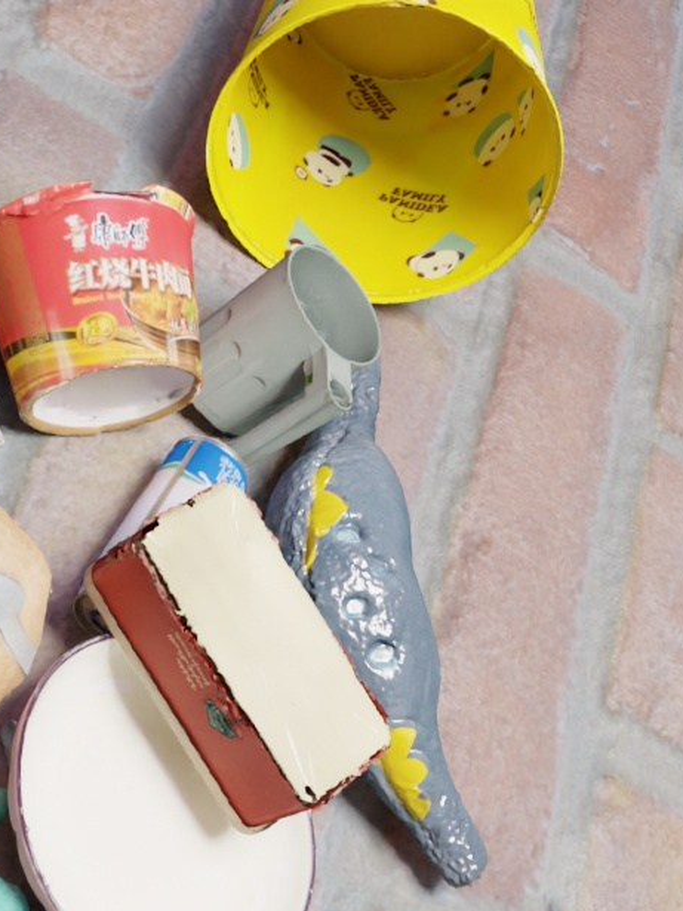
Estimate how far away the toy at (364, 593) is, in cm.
80.9
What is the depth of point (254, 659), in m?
0.668
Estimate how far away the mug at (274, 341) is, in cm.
83.9
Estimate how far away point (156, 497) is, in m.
0.763
